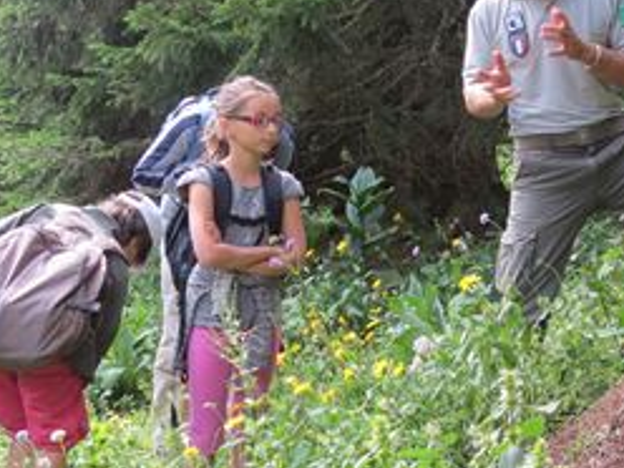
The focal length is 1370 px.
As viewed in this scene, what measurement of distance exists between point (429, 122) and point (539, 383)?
4.46 meters

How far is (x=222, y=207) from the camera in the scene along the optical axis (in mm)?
4919

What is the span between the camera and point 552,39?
428 cm

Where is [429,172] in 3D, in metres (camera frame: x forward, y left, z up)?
(8.77, -0.75, 0.39)

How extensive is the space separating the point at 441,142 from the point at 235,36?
168 cm

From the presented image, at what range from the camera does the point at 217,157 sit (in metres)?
5.19

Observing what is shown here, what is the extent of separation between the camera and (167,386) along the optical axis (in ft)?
18.0

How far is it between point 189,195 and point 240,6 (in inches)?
103

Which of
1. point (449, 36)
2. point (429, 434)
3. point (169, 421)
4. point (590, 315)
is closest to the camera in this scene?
point (429, 434)

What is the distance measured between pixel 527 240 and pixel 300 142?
414 cm

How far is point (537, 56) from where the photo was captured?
4.69m

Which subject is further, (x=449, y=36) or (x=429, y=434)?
(x=449, y=36)

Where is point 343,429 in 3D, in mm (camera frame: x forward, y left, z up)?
(4304, -100, -607)

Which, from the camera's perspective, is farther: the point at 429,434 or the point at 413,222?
the point at 413,222

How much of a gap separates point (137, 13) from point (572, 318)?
148 inches

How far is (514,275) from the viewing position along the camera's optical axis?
15.7ft

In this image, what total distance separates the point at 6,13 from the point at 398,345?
13.4 ft

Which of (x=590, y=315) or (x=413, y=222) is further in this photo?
(x=413, y=222)

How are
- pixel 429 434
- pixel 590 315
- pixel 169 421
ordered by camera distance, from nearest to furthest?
1. pixel 429 434
2. pixel 590 315
3. pixel 169 421

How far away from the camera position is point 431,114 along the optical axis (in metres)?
8.37

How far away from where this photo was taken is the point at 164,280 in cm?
540

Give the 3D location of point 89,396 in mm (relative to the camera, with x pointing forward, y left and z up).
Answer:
(7871, 1223, -901)

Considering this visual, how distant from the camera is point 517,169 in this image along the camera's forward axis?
4.81 metres
